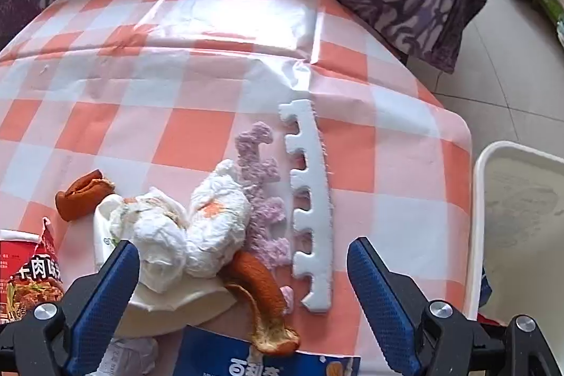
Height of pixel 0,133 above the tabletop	0 centimetres
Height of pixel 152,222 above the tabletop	7 centimetres
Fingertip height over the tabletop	8 centimetres
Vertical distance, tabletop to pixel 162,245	7 centimetres
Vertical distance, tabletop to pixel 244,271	3 centimetres
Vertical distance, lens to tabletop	21 centimetres
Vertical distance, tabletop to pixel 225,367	2 centimetres
